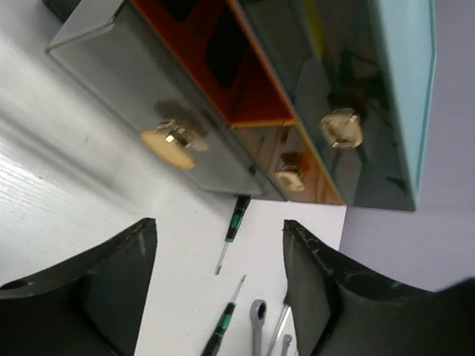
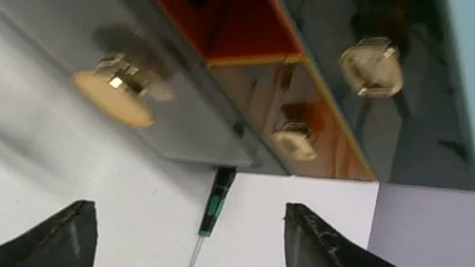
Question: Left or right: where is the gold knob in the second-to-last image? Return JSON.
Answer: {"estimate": "right"}

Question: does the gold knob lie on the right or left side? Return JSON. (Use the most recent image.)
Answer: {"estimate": "right"}

